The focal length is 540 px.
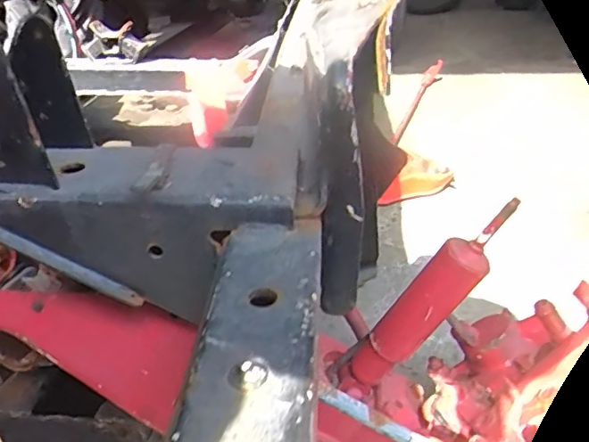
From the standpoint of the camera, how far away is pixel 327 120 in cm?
29.8

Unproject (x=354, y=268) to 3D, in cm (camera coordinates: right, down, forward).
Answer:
(3.8, 3.0, 33.7)

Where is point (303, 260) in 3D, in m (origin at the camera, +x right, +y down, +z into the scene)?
(0.005, 0.021, 0.279)

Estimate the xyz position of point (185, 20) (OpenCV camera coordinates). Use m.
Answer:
(-0.501, -0.918, 2.471)

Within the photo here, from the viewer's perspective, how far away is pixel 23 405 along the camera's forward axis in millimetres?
470

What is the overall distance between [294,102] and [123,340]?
0.786ft

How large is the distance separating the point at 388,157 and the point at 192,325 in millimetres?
243

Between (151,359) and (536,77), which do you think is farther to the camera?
(536,77)

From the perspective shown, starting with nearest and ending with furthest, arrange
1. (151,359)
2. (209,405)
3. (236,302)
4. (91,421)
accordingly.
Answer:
(209,405), (236,302), (151,359), (91,421)

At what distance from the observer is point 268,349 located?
0.744 feet

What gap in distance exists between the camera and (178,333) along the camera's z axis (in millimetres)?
353

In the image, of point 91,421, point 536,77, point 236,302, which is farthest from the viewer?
point 536,77

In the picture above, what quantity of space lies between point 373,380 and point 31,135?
43.0 centimetres

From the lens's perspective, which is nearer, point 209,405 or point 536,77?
point 209,405

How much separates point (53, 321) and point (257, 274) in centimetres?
16.6

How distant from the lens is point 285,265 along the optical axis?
0.911ft

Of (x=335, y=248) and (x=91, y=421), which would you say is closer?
(x=335, y=248)

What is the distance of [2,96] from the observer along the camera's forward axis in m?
0.278

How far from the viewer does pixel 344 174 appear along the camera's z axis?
307 millimetres

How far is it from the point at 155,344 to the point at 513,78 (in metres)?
2.556

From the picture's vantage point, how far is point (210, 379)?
0.212 metres

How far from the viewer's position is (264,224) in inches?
11.82

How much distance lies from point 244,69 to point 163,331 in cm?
73.6
